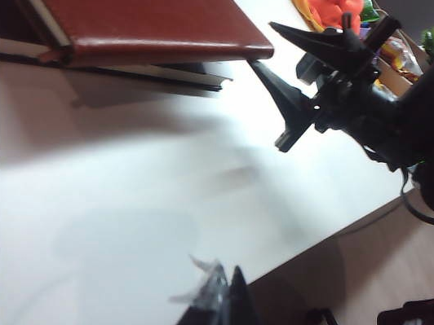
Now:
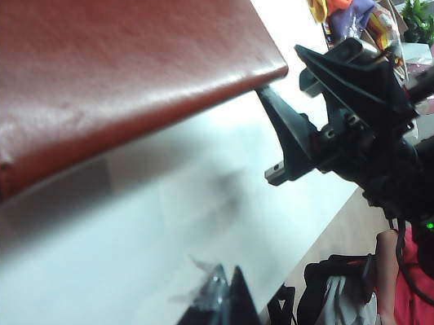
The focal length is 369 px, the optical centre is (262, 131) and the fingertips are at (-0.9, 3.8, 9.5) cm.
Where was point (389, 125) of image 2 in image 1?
[351, 65]
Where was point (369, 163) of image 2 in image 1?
[348, 106]
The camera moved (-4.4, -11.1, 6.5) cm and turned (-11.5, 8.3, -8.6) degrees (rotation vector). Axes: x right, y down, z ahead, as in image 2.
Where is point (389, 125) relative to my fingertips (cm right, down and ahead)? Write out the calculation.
Match in image 1: (351, 65)
Lens distortion: small
Corrected for the turn = (351, 65) rotated by (11.5, -8.3, 8.6) degrees = (314, -1)
Disparity in y = -1 - 125 = -126 px
Pixels from centre = -1 - 131 = -132 px
Depth = (focal length * move down - pixels from centre * move ahead) / disparity = (369 * (-11.1) - (-132) * 6.5) / (-126) = (-4095.9 - (-858)) / (-126) = -3237.9 / (-126) = 25.7 cm
Right of the camera = (x - centre x) * depth / focal length = (389 - 262) * 25.7 / 369 = 8.8 cm
Down from the camera = (y - centre y) * depth / focal length = (125 - 131) * 25.7 / 369 = -0.4 cm
Offset = (right, down, depth) - fingertips = (8.8, -0.4, 25.7) - (-0.9, 3.8, 9.5) = (9.7, -4.2, 16.2) cm
Between the fingers? no
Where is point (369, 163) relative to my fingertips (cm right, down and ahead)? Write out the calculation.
Match in image 1: (348, 106)
Lens distortion: small
Corrected for the turn = (348, 106) rotated by (11.5, -8.3, 8.6) degrees = (303, 41)
Disparity in y = 41 - 163 = -122 px
Pixels from centre = 41 - 131 = -90 px
Depth = (focal length * move down - pixels from centre * move ahead) / disparity = (369 * (-11.1) - (-90) * 6.5) / (-122) = (-4095.9 - (-585)) / (-122) = -3510.9 / (-122) = 28.8 cm
Right of the camera = (x - centre x) * depth / focal length = (369 - 262) * 28.8 / 369 = 8.4 cm
Down from the camera = (y - centre y) * depth / focal length = (163 - 131) * 28.8 / 369 = 2.5 cm
Offset = (right, down, depth) - fingertips = (8.4, 2.5, 28.8) - (-0.9, 3.8, 9.5) = (9.3, -1.3, 19.3) cm
Between the fingers? no
